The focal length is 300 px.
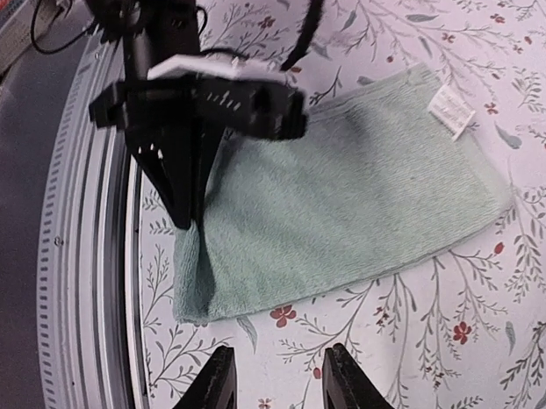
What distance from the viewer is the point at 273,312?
0.640 ft

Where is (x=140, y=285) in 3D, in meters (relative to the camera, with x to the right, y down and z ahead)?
(-0.113, 0.069, 0.232)

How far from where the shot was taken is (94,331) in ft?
0.76

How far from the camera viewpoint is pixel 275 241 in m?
0.20

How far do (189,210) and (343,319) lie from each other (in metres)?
0.13

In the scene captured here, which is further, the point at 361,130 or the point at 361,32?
the point at 361,32

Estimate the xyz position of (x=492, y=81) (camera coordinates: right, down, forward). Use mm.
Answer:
(188, -106, 193)

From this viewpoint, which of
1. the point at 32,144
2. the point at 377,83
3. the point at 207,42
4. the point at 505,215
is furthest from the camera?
the point at 32,144

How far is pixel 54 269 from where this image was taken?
0.865 feet

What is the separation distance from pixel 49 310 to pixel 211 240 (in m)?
0.23

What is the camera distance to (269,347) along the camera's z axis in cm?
18.9

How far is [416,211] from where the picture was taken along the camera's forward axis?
0.580 feet

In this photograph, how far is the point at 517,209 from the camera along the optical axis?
16.4cm

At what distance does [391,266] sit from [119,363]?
251 mm

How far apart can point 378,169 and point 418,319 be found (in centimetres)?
10.3

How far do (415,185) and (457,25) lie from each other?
187 millimetres

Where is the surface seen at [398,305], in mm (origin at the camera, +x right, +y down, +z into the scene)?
(80, 65, 174)

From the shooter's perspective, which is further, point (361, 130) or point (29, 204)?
point (29, 204)

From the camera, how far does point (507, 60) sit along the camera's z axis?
7.60 inches

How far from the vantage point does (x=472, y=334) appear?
0.502 feet

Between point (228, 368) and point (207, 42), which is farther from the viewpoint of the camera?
point (207, 42)

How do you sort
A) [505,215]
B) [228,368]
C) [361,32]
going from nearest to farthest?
[228,368]
[505,215]
[361,32]

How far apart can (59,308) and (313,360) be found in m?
0.26
